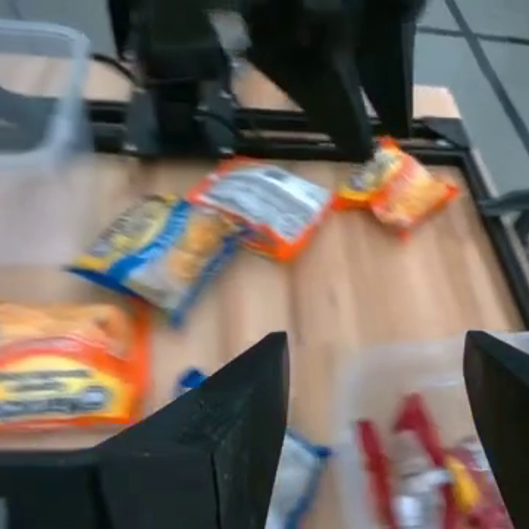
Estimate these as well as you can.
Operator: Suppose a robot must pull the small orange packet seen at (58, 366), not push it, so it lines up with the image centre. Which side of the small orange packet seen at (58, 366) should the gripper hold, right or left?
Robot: right
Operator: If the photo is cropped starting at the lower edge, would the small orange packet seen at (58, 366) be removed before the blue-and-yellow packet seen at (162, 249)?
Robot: yes
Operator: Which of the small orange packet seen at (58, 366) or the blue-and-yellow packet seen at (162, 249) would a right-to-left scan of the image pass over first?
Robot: the blue-and-yellow packet
